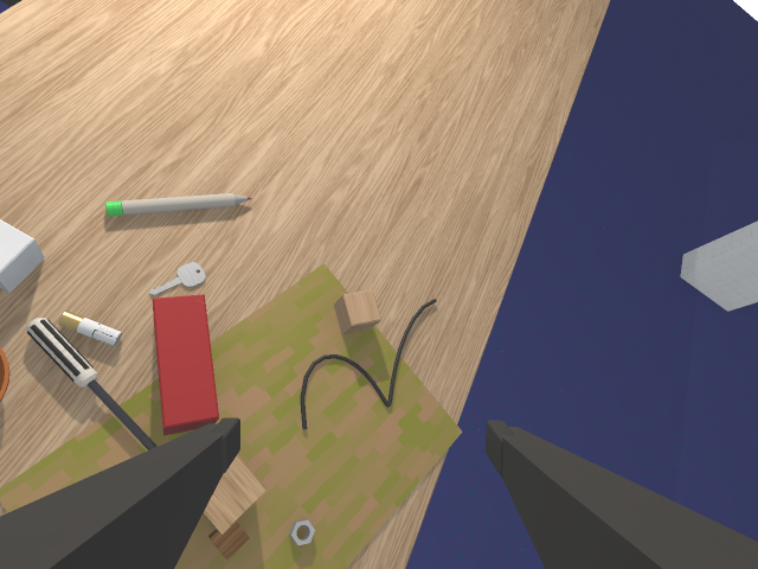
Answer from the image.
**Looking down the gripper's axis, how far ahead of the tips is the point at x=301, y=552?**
Approximately 30.0 centimeters.

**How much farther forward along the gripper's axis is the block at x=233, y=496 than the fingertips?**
24.0 centimeters.

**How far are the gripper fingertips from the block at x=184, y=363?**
I estimate 31.2 centimeters.

